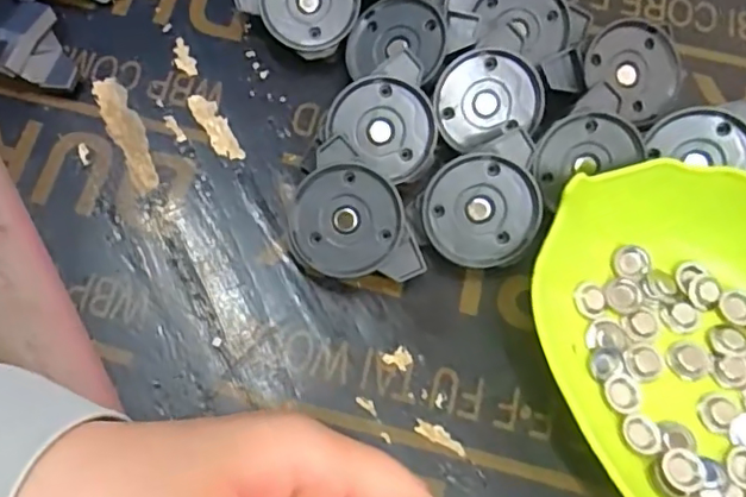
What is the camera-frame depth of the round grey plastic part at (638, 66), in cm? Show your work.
Edge pixels: (596, 35), (676, 101)
Actual size parallel to the image plane ≈ 4.2 cm
Apparent size = √((676 - 596)² + (101 - 35)²) = 104 px
Focal length ≈ 660 px
Distance = focal length × actual size / apparent size = 660 × 4.2 / 104 = 26.7 cm
